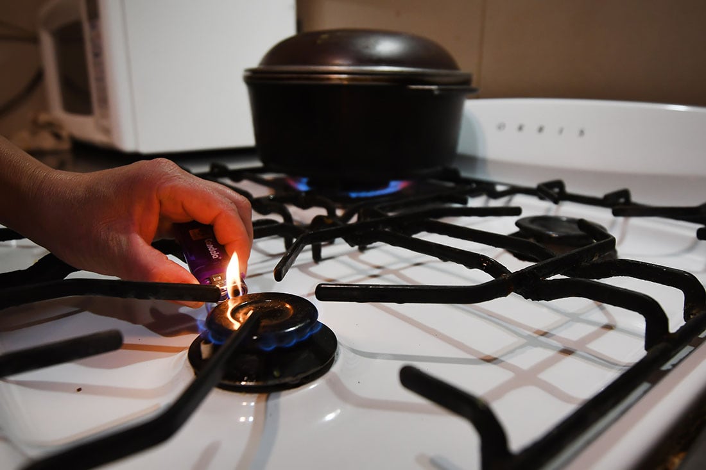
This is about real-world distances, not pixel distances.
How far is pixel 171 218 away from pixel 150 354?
13 cm

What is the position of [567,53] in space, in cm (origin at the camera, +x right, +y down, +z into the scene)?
(35, -30, 81)

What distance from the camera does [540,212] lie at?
678 millimetres

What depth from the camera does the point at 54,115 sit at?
1.22 metres

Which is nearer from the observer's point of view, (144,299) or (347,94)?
(144,299)

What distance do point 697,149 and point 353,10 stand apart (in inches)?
32.0

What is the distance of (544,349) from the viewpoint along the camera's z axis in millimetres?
326

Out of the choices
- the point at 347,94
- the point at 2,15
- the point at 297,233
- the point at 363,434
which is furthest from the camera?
the point at 2,15

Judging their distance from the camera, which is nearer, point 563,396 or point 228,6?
point 563,396

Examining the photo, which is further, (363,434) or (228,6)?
(228,6)

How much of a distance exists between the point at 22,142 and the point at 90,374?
43.8 inches

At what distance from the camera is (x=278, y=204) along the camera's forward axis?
1.90 feet

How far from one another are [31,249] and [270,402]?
0.40 m

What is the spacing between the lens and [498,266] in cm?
36

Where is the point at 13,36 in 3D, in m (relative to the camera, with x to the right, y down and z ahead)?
(-1.00, -0.58, 1.44)

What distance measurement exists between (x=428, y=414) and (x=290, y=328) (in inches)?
3.5

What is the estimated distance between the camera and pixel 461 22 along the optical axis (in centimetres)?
95

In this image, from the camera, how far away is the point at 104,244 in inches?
14.5

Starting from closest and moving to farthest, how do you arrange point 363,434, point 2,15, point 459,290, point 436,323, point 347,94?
point 363,434, point 459,290, point 436,323, point 347,94, point 2,15

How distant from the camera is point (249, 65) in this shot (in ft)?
3.28

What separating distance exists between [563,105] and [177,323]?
63cm

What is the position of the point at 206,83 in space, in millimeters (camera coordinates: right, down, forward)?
(-278, -289, 935)

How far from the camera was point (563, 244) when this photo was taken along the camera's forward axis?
50 centimetres
